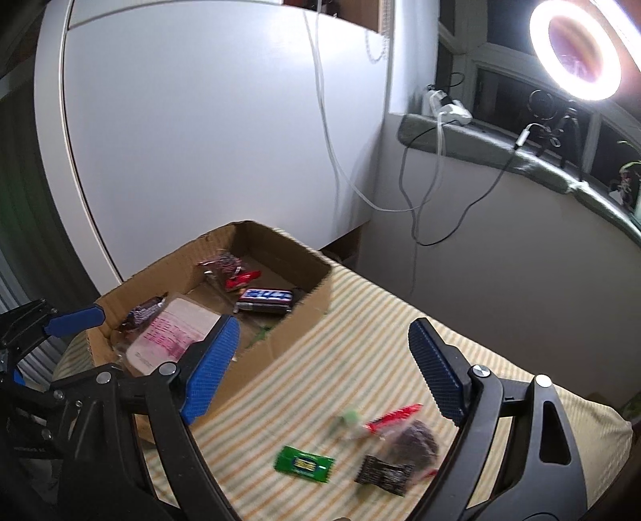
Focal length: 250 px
[request] Using depth, how far is the surface at 265,412 from the surface at 382,107 in cm?
[reply] I get 63.4 cm.
[request] between the surface at 446,340 and the green wrapper near 304,464 which is further from camera
[reply] Looks like the surface at 446,340.
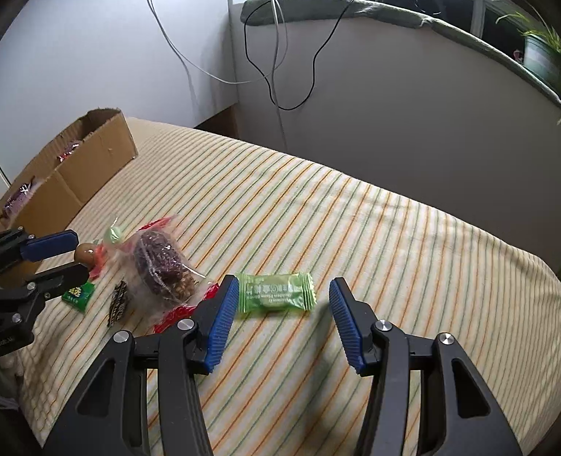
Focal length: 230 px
[request] Using depth, how far is the light green candy packet near 276,294 from the surface at 197,158 in cm?
[reply] I get 16.3 cm.
[request] between the light green candy packet near 276,294 and the surface at 197,158 which is further from camera
[reply] Looks like the surface at 197,158.
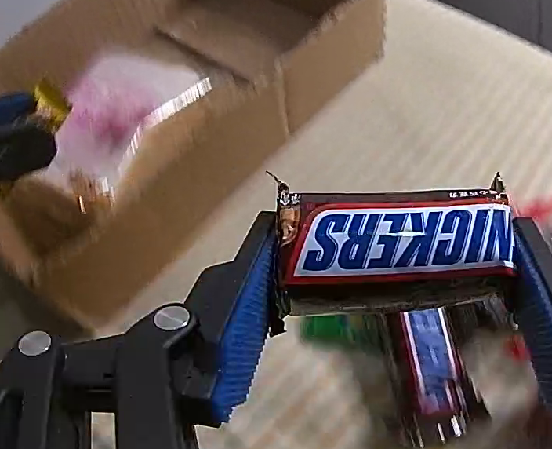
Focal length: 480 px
[request] Using depth, how far is the box near 310,47 from the surface at 2,116 in cm?
[reply] I get 14.9 cm.
[request] between the surface at 349,84 and the box near 310,47 which is further from camera
[reply] Looks like the surface at 349,84.
